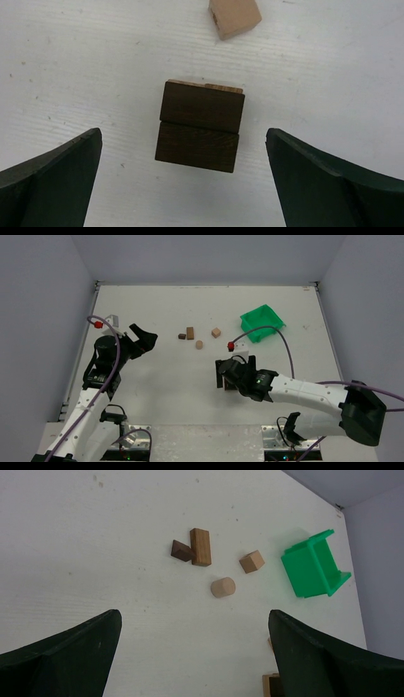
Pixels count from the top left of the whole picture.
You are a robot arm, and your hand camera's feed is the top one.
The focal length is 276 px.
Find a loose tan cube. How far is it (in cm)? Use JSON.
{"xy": [236, 10], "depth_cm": 19.7}
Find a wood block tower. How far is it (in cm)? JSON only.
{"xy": [198, 127], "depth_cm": 20.0}
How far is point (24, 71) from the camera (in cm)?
23.3
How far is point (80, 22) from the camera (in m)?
0.230
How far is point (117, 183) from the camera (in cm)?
23.4
